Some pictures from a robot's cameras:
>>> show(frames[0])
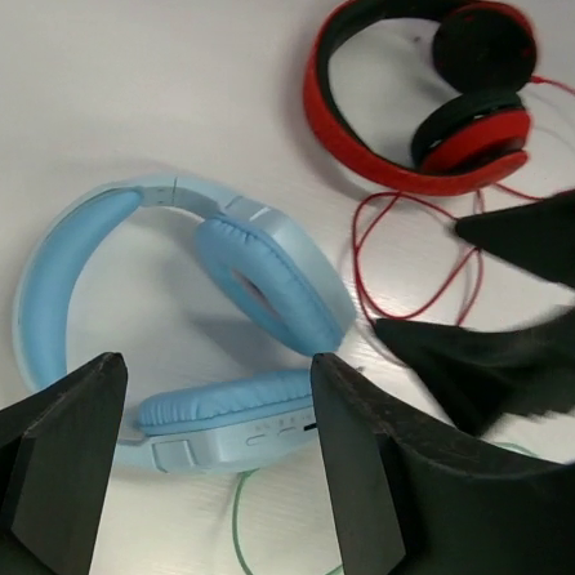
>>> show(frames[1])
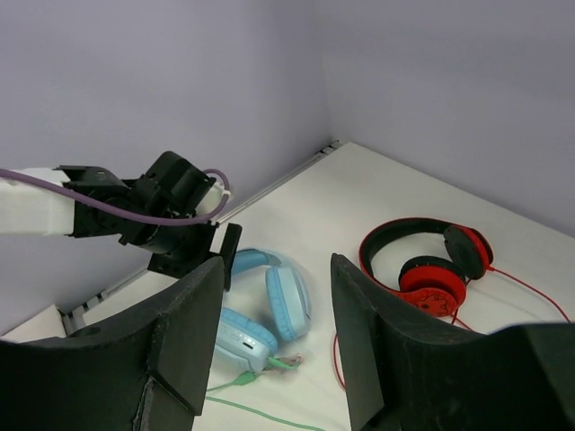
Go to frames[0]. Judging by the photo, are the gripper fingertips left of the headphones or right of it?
left
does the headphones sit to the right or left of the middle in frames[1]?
right
